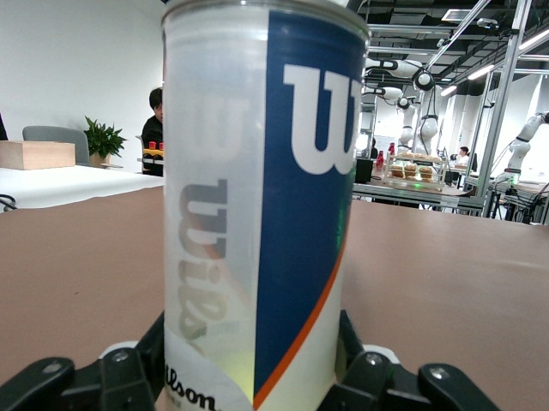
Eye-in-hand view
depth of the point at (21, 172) 1088 mm
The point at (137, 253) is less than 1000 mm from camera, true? yep
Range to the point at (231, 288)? 91 mm
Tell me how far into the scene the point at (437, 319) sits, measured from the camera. 363 mm
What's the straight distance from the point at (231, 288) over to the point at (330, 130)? 51 mm
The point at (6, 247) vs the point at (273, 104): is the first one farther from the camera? yep
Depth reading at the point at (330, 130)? 89 mm
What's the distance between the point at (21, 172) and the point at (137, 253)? 915 mm
